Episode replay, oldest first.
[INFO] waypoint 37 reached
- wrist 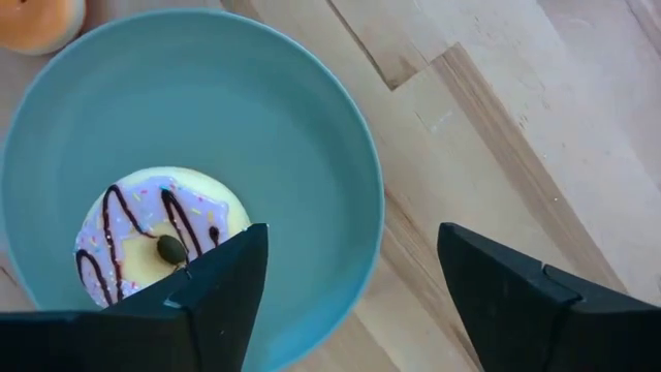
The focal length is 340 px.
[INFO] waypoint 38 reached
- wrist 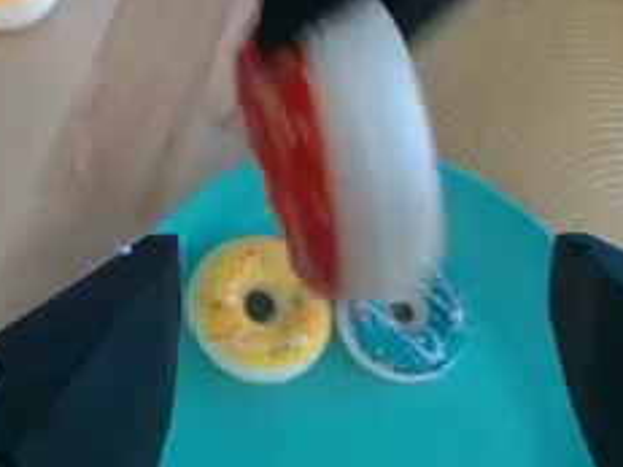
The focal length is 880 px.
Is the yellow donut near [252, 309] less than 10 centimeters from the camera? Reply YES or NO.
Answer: NO
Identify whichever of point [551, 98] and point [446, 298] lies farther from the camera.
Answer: The farther one is point [551, 98].
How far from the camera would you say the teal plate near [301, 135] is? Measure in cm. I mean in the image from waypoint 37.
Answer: Looks like 17.6 centimeters.
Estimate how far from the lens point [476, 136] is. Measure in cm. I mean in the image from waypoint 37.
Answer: I'd estimate 18.0 centimeters.
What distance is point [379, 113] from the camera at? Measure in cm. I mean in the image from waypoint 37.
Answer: The depth is 17.8 centimeters.
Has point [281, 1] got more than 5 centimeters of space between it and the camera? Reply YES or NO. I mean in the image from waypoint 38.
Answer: YES
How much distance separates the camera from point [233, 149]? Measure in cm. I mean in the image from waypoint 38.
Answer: It's 34.1 centimeters away.
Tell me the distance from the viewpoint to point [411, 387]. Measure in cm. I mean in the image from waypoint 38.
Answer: I'd estimate 32.0 centimeters.
